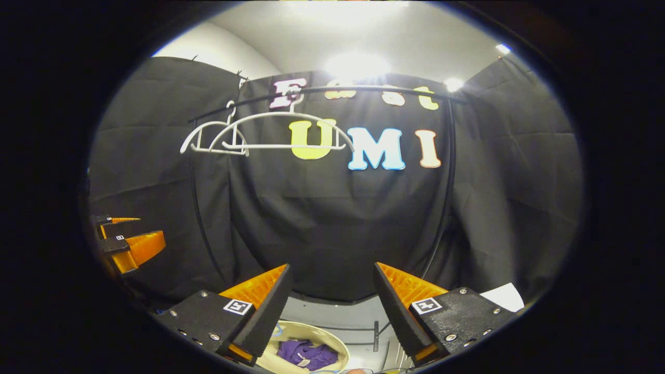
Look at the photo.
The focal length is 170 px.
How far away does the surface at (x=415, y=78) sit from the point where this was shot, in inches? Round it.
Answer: 38 inches
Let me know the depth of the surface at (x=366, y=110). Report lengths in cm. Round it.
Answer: 101 centimetres
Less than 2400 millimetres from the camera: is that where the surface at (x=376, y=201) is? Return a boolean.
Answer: true
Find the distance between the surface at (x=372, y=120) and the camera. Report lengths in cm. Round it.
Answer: 100 centimetres
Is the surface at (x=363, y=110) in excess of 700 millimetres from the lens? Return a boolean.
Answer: true
